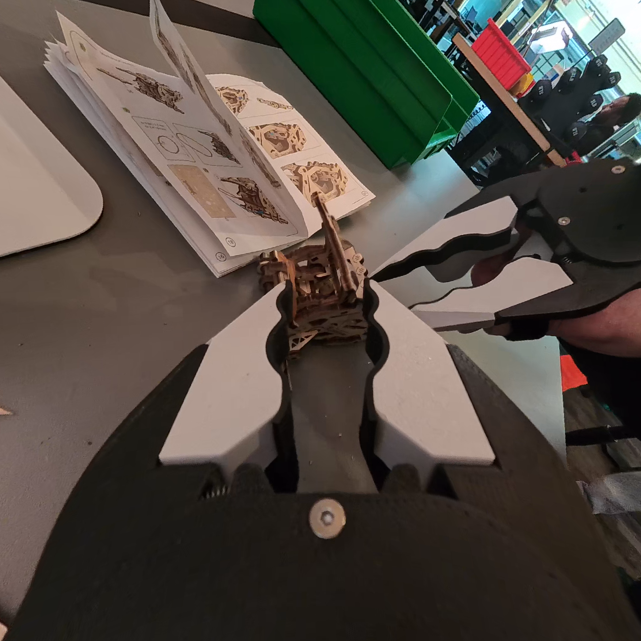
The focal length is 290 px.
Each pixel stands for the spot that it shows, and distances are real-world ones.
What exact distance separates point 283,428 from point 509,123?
1785mm

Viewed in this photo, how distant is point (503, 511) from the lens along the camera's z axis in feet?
0.175

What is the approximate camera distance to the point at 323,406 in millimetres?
176

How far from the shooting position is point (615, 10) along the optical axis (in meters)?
3.844

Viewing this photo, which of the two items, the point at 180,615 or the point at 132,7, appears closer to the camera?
the point at 180,615

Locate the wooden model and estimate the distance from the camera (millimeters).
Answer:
(327, 304), 145 millimeters

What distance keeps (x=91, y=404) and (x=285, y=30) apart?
46.2 cm

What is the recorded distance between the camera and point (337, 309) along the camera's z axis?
14.7cm

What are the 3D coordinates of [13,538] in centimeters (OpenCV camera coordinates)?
(-9.5, 6.8, 9.7)

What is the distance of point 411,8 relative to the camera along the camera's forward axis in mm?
2985

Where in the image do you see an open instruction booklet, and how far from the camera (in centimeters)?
(205,160), 19.7 centimeters

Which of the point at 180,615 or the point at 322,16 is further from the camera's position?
the point at 322,16

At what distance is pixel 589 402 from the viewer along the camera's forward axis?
2252 millimetres

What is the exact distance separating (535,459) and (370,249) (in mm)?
236

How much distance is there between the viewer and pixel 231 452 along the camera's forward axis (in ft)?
0.211

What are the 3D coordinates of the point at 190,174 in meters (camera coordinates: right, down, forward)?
(-0.078, -0.089, 0.179)

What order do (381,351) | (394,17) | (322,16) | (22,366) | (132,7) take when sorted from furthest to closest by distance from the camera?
(394,17), (322,16), (132,7), (22,366), (381,351)

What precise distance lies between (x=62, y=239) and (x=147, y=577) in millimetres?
152

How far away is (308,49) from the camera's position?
1.167 feet
